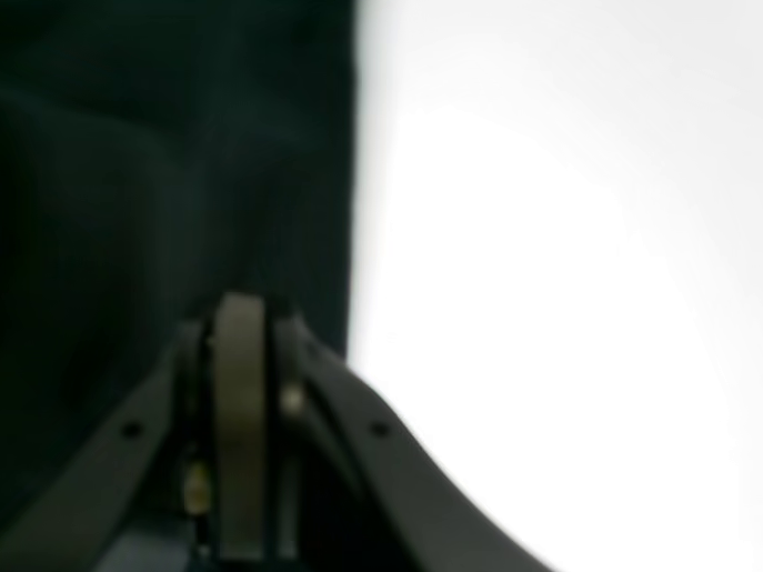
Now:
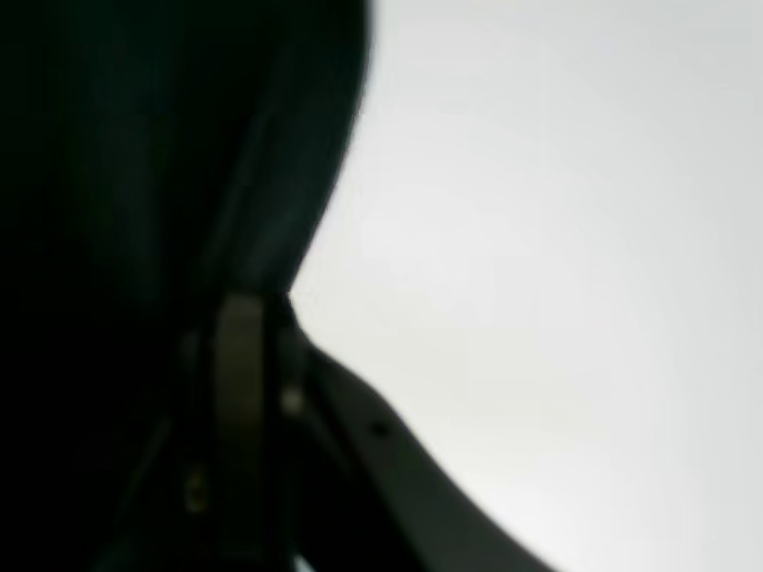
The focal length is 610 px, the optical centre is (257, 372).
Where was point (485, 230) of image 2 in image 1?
[388, 249]
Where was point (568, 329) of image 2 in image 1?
[447, 320]
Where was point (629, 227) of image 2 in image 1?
[490, 246]
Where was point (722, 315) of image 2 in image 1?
[557, 309]
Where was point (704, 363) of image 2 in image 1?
[545, 344]
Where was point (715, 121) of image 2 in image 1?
[551, 169]
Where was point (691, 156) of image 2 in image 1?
[533, 194]
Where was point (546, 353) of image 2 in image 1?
[432, 338]
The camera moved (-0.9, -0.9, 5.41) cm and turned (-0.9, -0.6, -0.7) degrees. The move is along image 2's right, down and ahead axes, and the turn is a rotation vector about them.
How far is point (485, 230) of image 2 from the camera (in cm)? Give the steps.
In image 1: (388, 249)
Lens distortion: small
With the camera's turn undone = (388, 249) rotated by (0.9, 0.6, 0.7) degrees = (397, 240)
Parallax in x = 397 − 485 = -88 px
Pixels from centre = 397 − 257 = 140 px
Depth = (focal length × move right − pixels from centre × move ahead) / parallax = (610 × (-0.9) − 140 × 5.41) / (-88) = (-549 − 757.4) / (-88) = -1306.4 / (-88) = 14.8 cm
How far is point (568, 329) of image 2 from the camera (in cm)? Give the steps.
In image 1: (447, 320)
Lens distortion: small
With the camera's turn undone = (447, 320) rotated by (0.9, 0.6, 0.7) degrees = (455, 313)
Parallax in x = 455 − 568 = -113 px
Pixels from centre = 455 − 257 = 198 px
Depth = (focal length × move right − pixels from centre × move ahead) / parallax = (610 × (-0.9) − 198 × 5.41) / (-113) = (-549 − 1071.18) / (-113) = -1620.18 / (-113) = 14.3 cm
